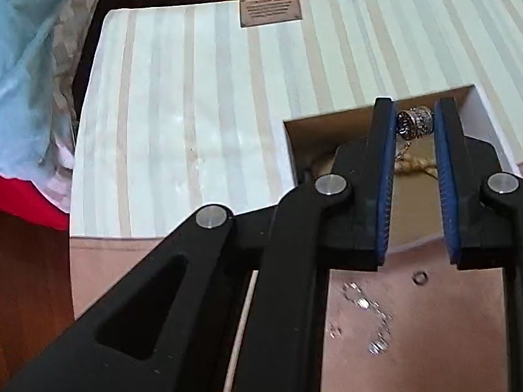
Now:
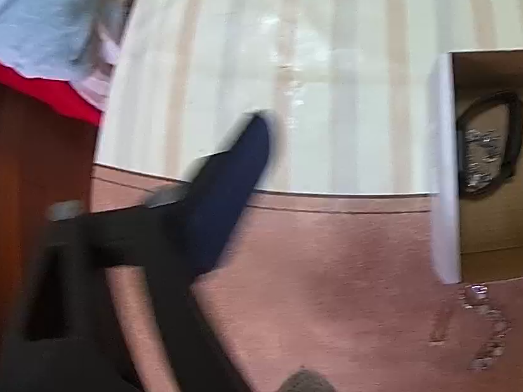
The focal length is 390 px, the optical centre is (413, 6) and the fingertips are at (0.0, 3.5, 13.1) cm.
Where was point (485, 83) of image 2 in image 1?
[323, 139]
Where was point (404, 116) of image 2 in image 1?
[275, 171]
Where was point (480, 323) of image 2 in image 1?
[365, 315]
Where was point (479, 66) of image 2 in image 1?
[309, 129]
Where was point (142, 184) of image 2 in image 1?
[106, 245]
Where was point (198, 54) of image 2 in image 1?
[132, 146]
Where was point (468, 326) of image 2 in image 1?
[356, 318]
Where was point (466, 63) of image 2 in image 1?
[298, 126]
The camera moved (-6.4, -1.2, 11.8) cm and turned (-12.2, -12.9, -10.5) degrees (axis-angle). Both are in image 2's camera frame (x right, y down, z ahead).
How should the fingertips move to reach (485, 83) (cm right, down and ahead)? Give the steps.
Match in image 1: (323, 139)
Lens distortion: too large to triangulate
Depth ≈ 24.4 cm
Right of the camera ≈ 4.7 cm
Down from the camera ≈ 5.0 cm
From the fingertips = (right, down, depth) - fingertips = (4.7, 5.0, 24.4) - (0.0, 3.5, 13.1) = (4.7, 1.5, 11.3) cm
Between the fingers? no
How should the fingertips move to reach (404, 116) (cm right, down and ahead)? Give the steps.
Match in image 1: (275, 171)
Lens distortion: too large to triangulate
Depth ≈ 25.1 cm
Right of the camera ≈ -0.6 cm
Down from the camera ≈ 7.3 cm
From the fingertips = (right, down, depth) - fingertips = (-0.6, 7.3, 25.1) - (0.0, 3.5, 13.1) = (-0.6, 3.8, 12.0) cm
Between the fingers? no
